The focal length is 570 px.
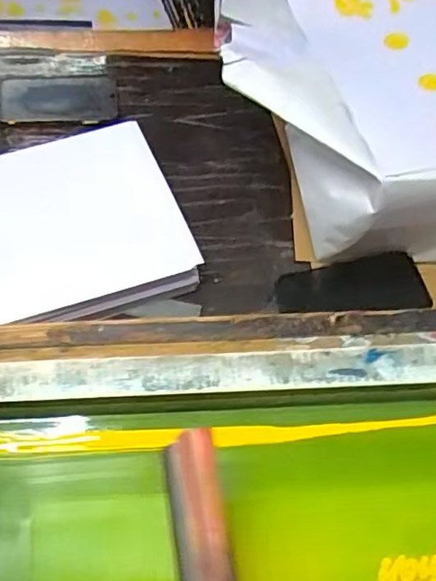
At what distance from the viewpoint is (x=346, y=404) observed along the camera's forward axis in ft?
1.535

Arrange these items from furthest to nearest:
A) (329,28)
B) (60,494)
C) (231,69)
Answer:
(329,28) → (231,69) → (60,494)

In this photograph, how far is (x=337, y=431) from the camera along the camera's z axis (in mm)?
453

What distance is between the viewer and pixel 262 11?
699mm

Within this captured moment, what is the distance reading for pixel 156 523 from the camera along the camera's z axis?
40.1 centimetres

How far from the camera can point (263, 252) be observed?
0.714 meters

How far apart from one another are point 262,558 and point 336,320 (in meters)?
0.203

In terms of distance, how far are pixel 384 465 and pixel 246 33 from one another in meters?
0.486

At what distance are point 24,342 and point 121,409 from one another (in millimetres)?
102

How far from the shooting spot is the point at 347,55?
2.369ft

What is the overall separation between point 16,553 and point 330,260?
0.474 metres

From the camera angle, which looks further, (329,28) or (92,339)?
(329,28)

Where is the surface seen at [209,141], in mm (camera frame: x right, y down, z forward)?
(-21, -198, 782)

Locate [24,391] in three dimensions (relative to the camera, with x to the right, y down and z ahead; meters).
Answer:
(-0.142, 0.074, 0.386)

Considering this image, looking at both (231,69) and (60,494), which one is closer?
(60,494)

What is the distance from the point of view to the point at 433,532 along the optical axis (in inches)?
16.94

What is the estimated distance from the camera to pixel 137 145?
27.20 inches

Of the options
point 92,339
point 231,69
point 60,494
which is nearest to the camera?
point 60,494

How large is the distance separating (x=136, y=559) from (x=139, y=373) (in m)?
0.132

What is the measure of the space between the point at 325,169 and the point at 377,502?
34.6 cm

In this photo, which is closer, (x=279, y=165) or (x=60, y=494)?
(x=60, y=494)

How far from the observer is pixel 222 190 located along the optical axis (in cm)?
75.2

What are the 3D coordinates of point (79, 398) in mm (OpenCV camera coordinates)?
(-102, 79, 393)
